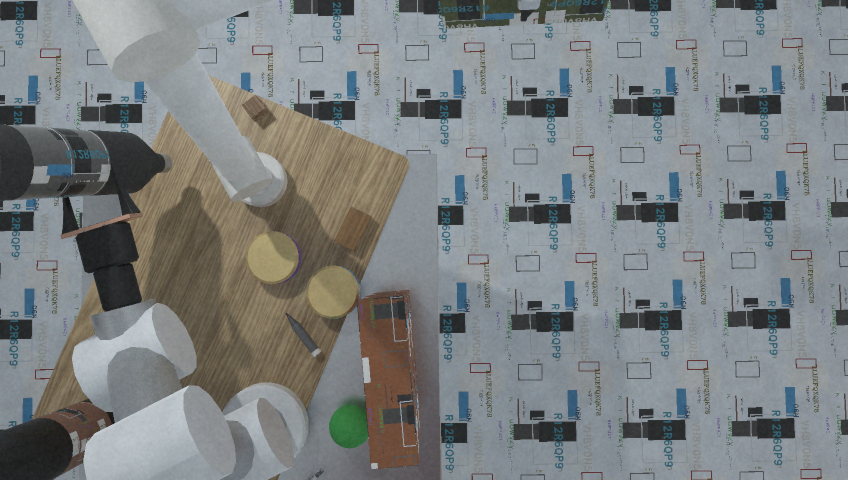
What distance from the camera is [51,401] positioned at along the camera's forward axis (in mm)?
1072

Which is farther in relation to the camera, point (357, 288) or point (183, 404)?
point (357, 288)

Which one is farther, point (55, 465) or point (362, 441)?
point (362, 441)

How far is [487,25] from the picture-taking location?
89.0 cm

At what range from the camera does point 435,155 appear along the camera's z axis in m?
1.09

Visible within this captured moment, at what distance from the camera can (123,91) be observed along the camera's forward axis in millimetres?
1764

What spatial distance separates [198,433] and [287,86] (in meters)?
1.25

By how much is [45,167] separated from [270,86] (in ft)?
3.44

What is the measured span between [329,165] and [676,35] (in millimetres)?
1161

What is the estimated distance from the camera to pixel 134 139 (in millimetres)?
920

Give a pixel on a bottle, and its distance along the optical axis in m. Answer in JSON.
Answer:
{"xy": [73, 162], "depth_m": 0.805}

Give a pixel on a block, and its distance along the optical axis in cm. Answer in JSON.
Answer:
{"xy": [353, 228], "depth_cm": 106.7}

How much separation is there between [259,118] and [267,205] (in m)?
0.15

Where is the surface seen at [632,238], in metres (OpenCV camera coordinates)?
(0.554, -0.004, 1.743)

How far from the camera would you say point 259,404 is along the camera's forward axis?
2.960ft

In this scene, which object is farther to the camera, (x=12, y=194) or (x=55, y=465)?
(x=55, y=465)

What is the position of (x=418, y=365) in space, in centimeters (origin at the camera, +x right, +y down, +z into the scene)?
(-0.9, 20.6, 107.7)

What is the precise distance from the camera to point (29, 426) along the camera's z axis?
871 millimetres

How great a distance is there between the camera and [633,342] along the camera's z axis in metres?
1.73
